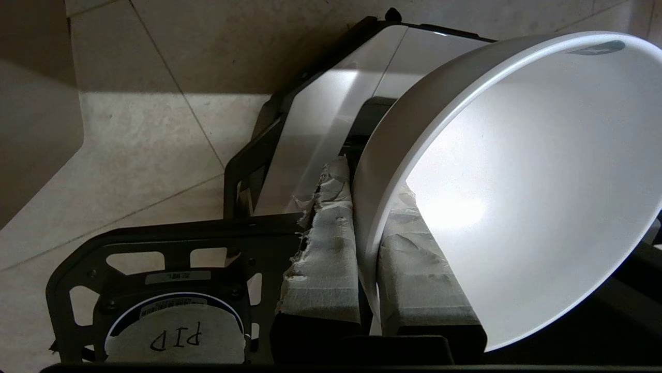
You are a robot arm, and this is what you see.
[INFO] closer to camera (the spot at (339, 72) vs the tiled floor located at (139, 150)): spot at (339, 72)
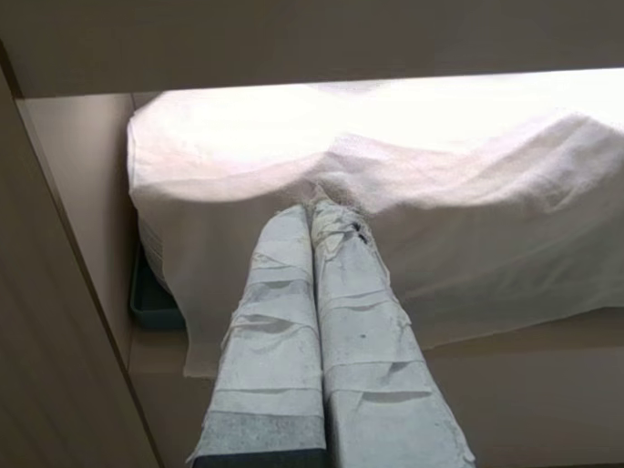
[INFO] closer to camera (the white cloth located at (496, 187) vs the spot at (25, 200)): spot at (25, 200)
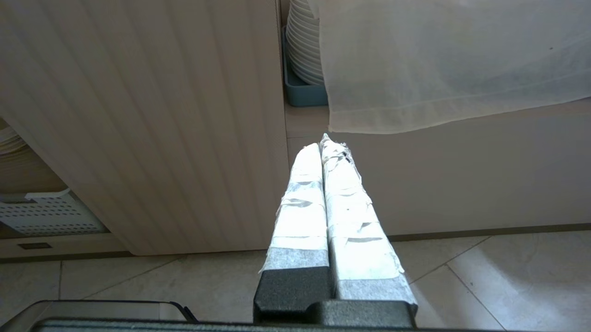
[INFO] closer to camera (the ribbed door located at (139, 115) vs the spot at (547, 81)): ribbed door located at (139, 115)
